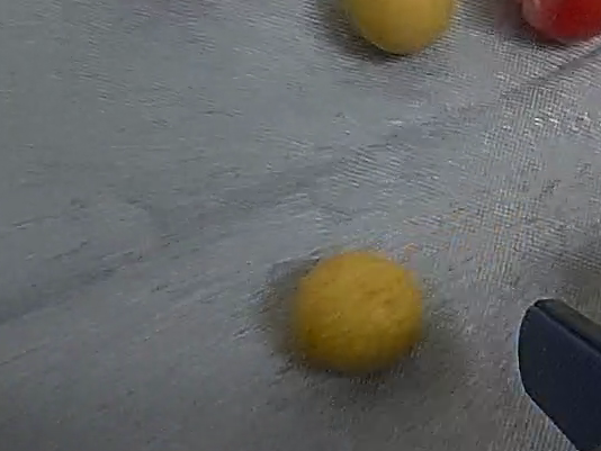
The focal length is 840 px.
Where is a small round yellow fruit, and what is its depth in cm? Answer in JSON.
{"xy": [355, 312], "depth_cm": 16.3}
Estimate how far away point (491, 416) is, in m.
0.165
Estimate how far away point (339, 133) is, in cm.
19.7
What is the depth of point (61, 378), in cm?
17.4
